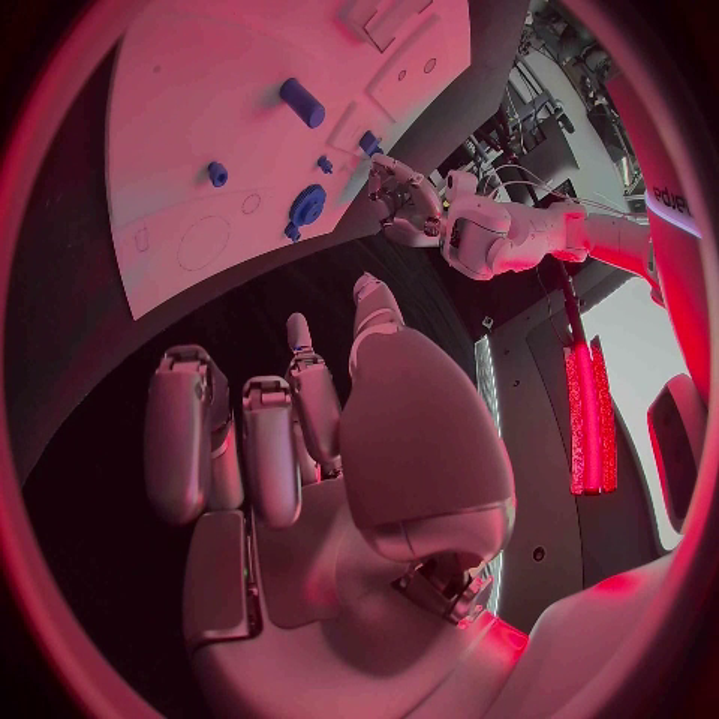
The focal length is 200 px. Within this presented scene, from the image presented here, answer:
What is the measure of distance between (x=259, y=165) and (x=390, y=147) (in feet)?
0.787

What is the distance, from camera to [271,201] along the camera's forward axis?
0.664 ft

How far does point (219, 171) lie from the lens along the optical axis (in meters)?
0.099

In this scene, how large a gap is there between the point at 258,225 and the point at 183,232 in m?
0.102

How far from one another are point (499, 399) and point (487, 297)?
47.98 inches

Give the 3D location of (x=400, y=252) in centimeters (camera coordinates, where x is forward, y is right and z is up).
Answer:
(180.4, 44.7, 81.3)

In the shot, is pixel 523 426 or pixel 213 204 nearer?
pixel 213 204

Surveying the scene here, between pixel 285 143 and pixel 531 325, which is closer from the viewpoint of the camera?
pixel 285 143

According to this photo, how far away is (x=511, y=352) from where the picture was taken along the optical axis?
6.174 ft

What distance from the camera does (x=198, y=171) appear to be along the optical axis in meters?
0.096

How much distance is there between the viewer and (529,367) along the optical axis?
1550mm

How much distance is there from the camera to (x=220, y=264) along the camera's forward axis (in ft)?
0.698

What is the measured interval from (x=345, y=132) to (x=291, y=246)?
0.200 meters

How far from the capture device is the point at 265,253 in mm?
295

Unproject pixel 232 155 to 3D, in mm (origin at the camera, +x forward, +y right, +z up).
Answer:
(114, -97, 131)

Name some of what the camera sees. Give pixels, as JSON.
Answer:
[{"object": "board", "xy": [225, 135]}]

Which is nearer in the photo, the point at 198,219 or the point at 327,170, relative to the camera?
the point at 198,219

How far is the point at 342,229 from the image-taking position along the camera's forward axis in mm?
470
